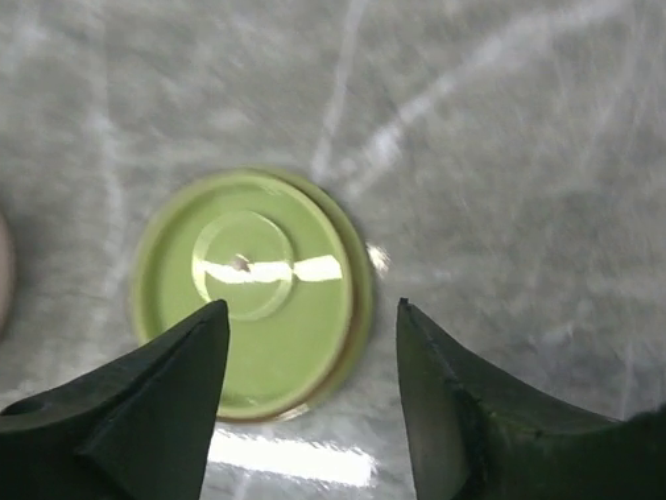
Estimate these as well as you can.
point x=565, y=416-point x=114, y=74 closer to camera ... Point x=565, y=416.
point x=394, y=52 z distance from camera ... 227 millimeters.
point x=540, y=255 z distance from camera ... 203 millimeters.
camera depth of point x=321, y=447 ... 223 millimeters.
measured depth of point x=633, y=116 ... 198 millimeters.
